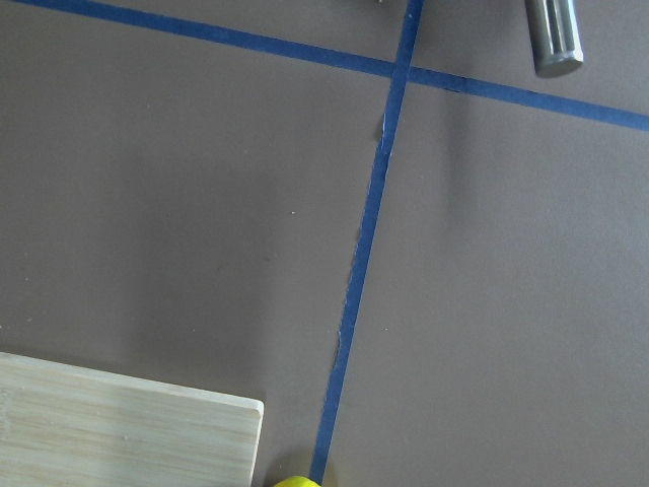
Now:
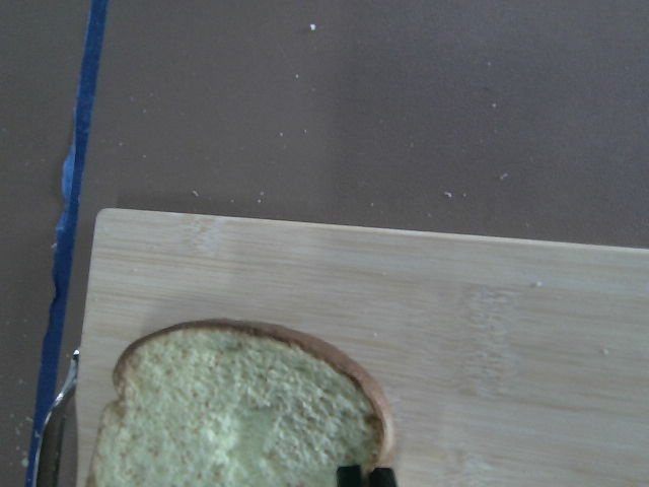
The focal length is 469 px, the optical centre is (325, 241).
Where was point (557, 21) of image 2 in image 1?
[64, 235]
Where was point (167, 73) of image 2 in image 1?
out of view
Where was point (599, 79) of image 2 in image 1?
[83, 272]
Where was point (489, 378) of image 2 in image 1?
out of view
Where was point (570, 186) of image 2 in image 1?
[63, 329]
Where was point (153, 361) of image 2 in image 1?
out of view
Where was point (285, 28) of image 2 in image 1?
out of view
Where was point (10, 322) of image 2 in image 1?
out of view
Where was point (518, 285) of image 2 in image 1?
[16, 387]
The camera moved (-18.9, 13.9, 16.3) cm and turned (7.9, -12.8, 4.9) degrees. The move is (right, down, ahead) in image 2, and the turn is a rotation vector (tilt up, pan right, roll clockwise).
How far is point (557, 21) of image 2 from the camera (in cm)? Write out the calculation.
Match in image 1: (64, 235)
Lens distortion: small
Corrected for the turn = (64, 235) rotated by (-7.9, 12.8, -4.9) degrees = (189, 314)
Shift in x = 189 - 557 = -368 px
Pixels from centre = 189 - 325 = -136 px
Depth = (focal length * move right - pixels from centre * move ahead) / shift = (469 * (-18.9) - (-136) * 16.3) / (-368) = (-8864.1 - (-2216.8)) / (-368) = -6647.3 / (-368) = 18.1 cm
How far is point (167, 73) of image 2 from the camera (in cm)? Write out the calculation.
Match in image 1: out of view, so can't triangulate
Depth by eye: about 21.8 cm
